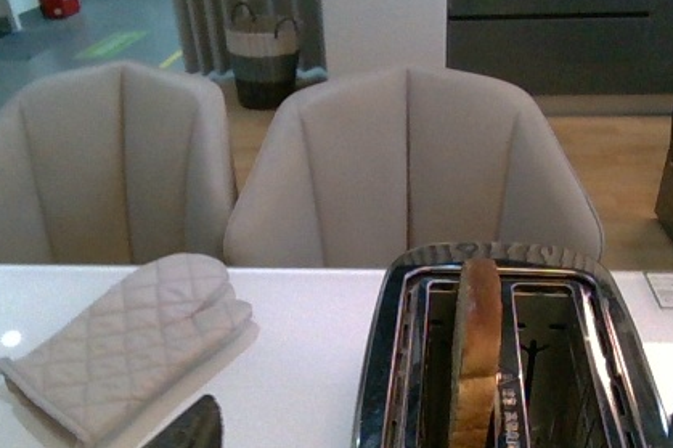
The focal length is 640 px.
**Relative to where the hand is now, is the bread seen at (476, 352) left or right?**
Right, as far as I can tell.

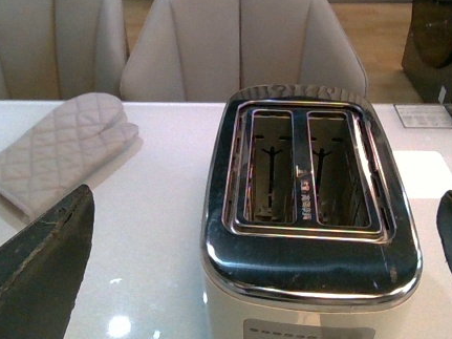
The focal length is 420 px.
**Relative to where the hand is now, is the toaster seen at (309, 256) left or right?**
Right, as far as I can tell.

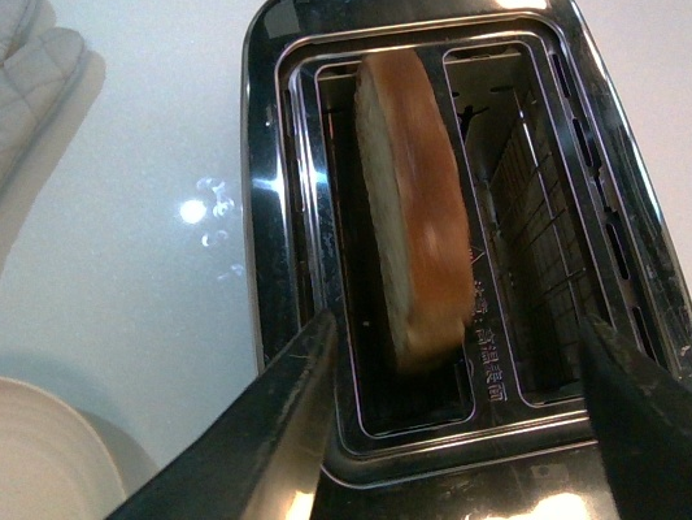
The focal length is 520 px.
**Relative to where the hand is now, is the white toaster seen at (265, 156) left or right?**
Left, as far as I can tell.

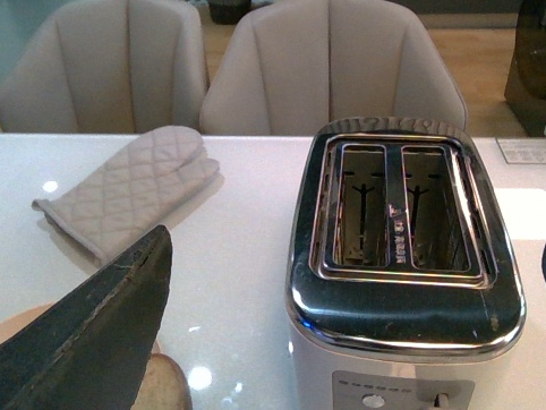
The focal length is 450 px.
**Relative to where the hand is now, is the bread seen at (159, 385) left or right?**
Left, as far as I can tell.

